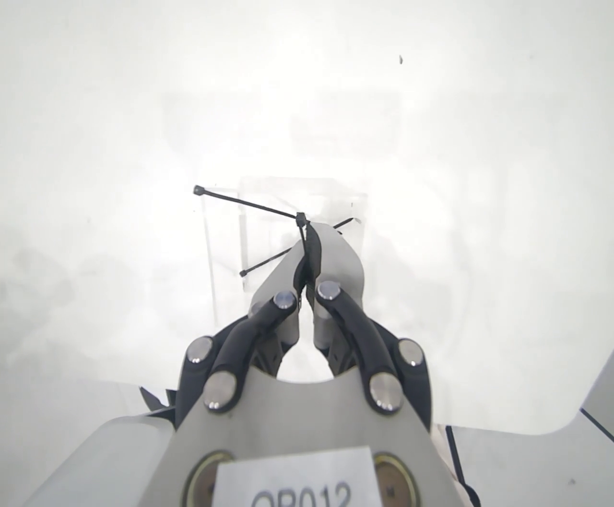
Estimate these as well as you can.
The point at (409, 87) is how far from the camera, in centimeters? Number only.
13.1
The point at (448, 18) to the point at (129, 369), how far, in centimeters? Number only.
38.6
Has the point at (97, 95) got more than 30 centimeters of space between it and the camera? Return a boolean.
false
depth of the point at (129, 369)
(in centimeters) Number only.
22.4
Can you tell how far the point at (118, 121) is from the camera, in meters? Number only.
0.155
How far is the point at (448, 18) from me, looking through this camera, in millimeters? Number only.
120
